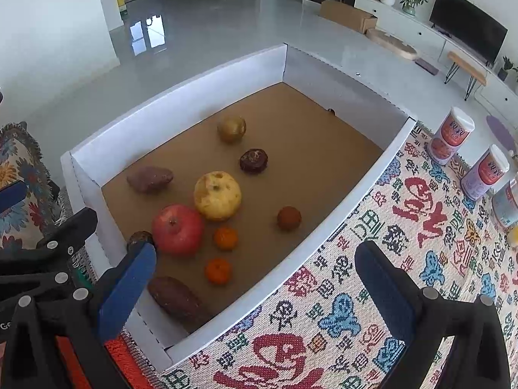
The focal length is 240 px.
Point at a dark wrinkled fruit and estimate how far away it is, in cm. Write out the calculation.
Location: (253, 162)
Edges: (239, 161), (267, 161)
Apparent size = 267 - 239 = 28 px
Real size ≈ 4.2 cm
Depth = focal length × real size / apparent size = 240 × 4.2 / 28 = 36.0 cm
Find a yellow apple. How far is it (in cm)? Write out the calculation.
Location: (217, 195)
Edges: (217, 171), (217, 220)
Apparent size = 220 - 171 = 49 px
Real size ≈ 6.4 cm
Depth = focal length × real size / apparent size = 240 × 6.4 / 49 = 31.3 cm
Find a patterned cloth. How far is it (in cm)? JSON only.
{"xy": [317, 345], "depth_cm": 22.8}
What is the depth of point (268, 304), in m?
0.262
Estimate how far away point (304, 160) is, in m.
0.384
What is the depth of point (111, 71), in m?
1.556
